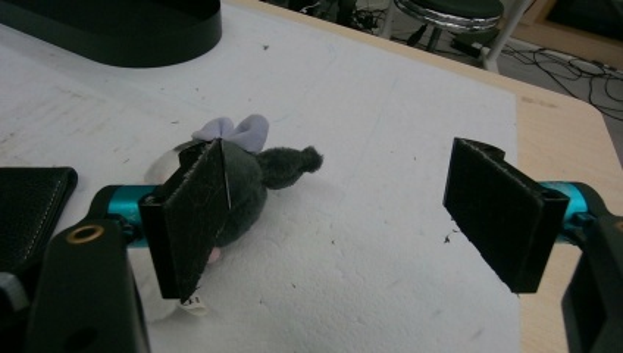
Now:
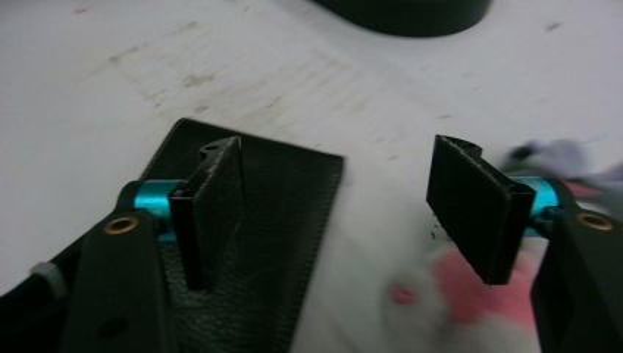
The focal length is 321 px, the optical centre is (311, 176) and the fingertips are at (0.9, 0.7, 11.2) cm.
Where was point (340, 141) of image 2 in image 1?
[76, 158]
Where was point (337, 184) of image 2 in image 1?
[68, 191]
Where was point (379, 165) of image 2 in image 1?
[113, 169]
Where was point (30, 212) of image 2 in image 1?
out of view
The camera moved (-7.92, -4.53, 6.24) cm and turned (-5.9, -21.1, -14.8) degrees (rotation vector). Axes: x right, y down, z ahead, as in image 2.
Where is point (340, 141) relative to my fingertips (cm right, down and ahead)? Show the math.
Same point in image 1: (76, 158)
Lens distortion: small
With the camera's turn undone = (76, 158) rotated by (5.9, 21.1, 14.8) degrees = (235, 93)
Parallax in x = 235 - 340 = -105 px
Pixels from centre = 235 - 311 = -76 px
Depth = (focal length · move right - pixels from centre · move ahead) / parallax = (321 · (-7.92) - (-76) · 6.24) / (-105) = (-2542.32 - (-474.24)) / (-105) = -2068.08 / (-105) = 19.7 cm
Right of the camera = (x - centre x) · depth / focal length = (340 - 311) · 19.7 / 321 = 1.8 cm
Down from the camera = (y - centre y) · depth / focal length = (141 - 176) · 19.7 / 321 = -2.1 cm
Offset = (right, down, depth) - fingertips = (1.8, -2.1, 19.7) - (0.9, 0.7, 11.2) = (0.9, -2.8, 8.5) cm
Would the fingertips close on that exact spot? no
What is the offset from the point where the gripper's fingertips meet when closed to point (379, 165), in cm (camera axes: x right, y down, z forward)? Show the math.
Same point in image 1: (113, 169)
Lens distortion: small
With the camera's turn undone = (113, 169) rotated by (5.9, 21.1, 14.8) degrees = (260, 109)
Parallax in x = 260 - 379 = -119 px
Pixels from centre = 260 - 311 = -51 px
Depth = (focal length · move right - pixels from centre · move ahead) / parallax = (321 · (-7.92) - (-51) · 6.24) / (-119) = (-2542.32 - (-318.24)) / (-119) = -2224.08 / (-119) = 18.7 cm
Right of the camera = (x - centre x) · depth / focal length = (379 - 311) · 18.7 / 321 = 4.0 cm
Down from the camera = (y - centre y) · depth / focal length = (165 - 176) · 18.7 / 321 = -0.6 cm
Offset = (right, down, depth) - fingertips = (4.0, -0.6, 18.7) - (0.9, 0.7, 11.2) = (3.1, -1.3, 7.5) cm
Would the fingertips close on that exact spot? no
